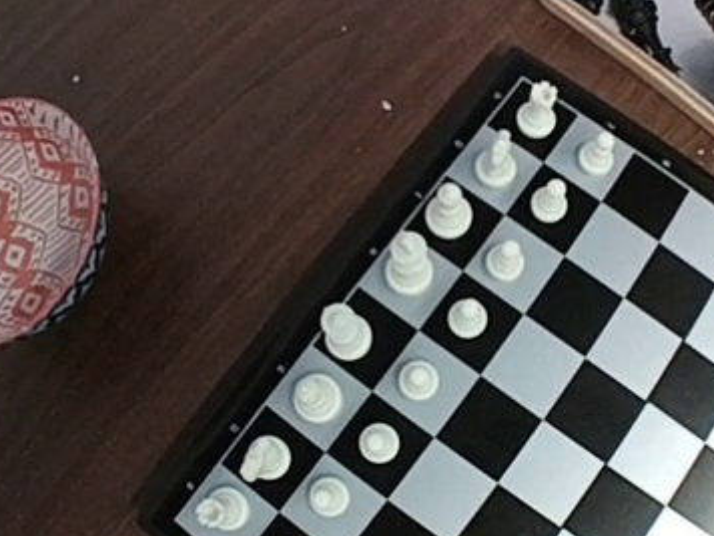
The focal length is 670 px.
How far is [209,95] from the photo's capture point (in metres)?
0.340

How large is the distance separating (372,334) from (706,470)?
0.505 ft

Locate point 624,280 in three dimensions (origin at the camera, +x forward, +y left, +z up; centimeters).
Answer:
(27.4, -11.5, -0.5)

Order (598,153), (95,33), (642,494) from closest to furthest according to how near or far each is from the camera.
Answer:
(642,494)
(598,153)
(95,33)

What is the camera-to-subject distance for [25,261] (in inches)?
12.43

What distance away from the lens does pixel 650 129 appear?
31.0 centimetres

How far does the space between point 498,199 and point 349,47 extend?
11.9 centimetres

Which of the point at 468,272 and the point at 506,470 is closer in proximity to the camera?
the point at 506,470

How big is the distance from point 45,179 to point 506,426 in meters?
0.250

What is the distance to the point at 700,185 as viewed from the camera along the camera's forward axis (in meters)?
0.283

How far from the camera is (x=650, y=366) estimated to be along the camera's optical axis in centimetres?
26.3

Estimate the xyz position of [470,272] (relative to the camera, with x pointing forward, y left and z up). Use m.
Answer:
(0.282, -0.048, -0.002)

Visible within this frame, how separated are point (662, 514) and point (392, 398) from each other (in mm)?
123

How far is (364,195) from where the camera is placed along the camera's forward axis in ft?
1.033

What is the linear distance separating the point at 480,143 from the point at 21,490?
0.276 m

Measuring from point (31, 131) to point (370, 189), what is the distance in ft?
0.553

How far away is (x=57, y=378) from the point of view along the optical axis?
1.003 ft

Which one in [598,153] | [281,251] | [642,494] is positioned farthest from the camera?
[281,251]

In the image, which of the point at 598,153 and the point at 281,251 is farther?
the point at 281,251

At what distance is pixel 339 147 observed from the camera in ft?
1.062

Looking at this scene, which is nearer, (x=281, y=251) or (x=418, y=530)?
(x=418, y=530)

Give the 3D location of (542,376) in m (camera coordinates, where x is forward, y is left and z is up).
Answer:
(0.267, -0.076, -0.045)

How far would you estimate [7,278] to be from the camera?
12.29 inches
